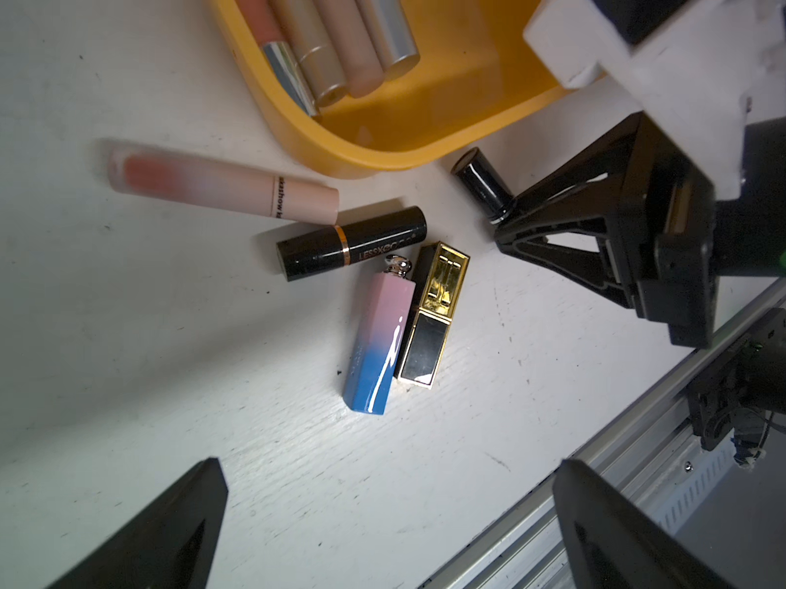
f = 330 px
Operator: What are the components, in mm, of the vector that starts at the fingertips and ends at the pale pink tube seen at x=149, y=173? Use camera axes x right, y down, z forward.
Robot: -103, -95, 40
Operator: Where does the lipstick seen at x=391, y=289 lie, in mm, relative to the point between the gripper's closed fingertips? Use camera axes x right, y down, z forward.
Robot: -5, -51, 79
